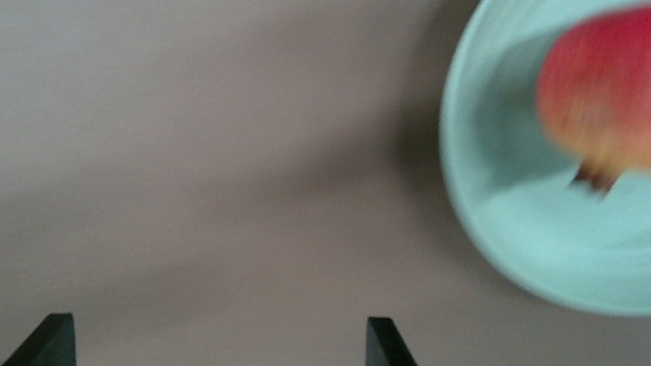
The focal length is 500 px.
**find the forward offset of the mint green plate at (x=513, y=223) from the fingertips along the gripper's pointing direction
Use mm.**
Approximately 108 millimeters.

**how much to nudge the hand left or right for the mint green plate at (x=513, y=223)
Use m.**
I'd say 0.152 meters right.

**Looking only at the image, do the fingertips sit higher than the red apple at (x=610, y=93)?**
No.

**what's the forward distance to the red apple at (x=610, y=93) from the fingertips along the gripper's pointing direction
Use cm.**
The red apple at (x=610, y=93): 3.0 centimeters.

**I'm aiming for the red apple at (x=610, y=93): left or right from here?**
Right, I think.

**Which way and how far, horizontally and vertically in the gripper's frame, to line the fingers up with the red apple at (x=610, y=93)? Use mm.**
Move the gripper 144 millimeters right and 77 millimeters up.

